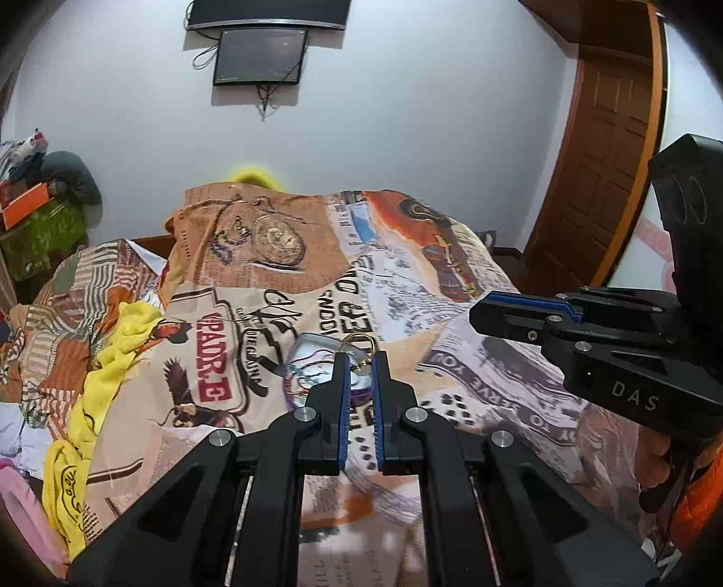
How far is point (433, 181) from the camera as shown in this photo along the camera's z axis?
1.530 meters

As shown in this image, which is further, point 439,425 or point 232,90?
point 232,90

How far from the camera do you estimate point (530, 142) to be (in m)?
1.510

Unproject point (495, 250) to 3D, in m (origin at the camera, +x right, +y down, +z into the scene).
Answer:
(1.068, -0.324, 2.046)

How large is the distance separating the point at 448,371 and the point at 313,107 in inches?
50.96

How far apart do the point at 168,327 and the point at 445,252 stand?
0.585 m

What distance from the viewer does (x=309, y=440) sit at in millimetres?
72

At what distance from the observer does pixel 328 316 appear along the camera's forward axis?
372 millimetres

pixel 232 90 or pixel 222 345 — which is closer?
pixel 222 345

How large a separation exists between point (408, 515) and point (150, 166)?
1553 millimetres

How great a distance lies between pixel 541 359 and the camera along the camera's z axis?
0.331 m

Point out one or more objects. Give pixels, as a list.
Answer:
- gold hoop earring [358,343]

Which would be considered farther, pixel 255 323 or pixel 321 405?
pixel 255 323

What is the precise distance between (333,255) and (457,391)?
438mm

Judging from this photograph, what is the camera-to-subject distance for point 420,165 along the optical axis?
4.735 feet

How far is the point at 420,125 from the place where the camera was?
50.85 inches

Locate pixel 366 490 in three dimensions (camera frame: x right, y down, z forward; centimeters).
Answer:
(0.3, 17.2, 19.4)

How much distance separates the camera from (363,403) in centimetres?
28.0
